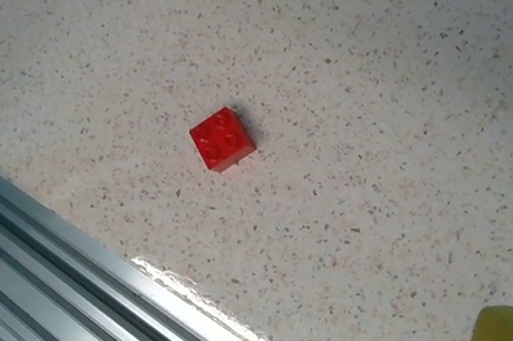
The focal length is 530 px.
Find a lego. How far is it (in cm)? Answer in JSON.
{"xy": [222, 140], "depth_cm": 34.8}
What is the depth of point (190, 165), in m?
0.375
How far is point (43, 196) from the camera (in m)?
0.425
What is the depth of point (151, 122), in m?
0.394
